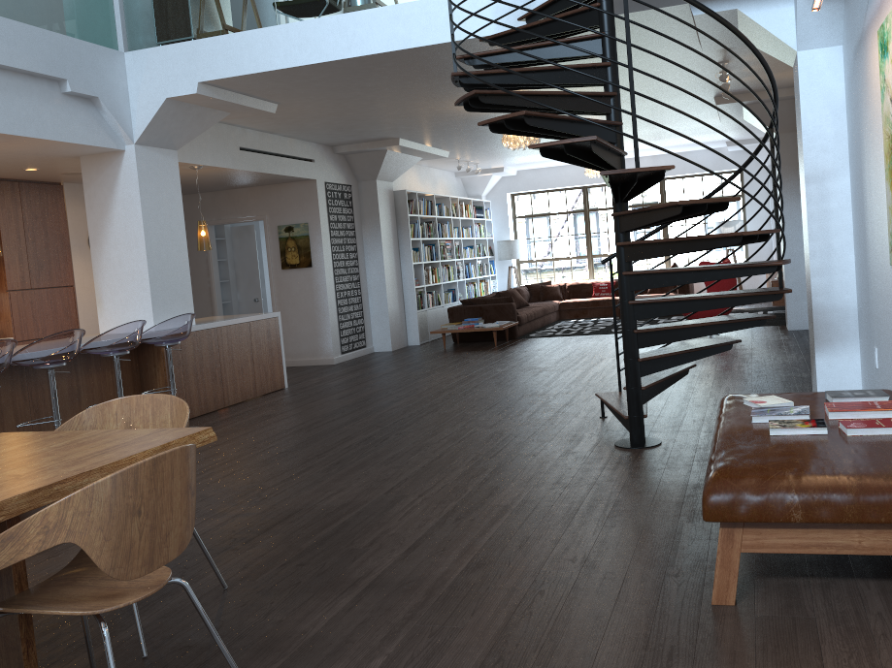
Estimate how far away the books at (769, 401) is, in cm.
416.6
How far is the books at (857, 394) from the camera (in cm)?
408.8
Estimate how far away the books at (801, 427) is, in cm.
357.7
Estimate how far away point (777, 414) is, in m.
3.826
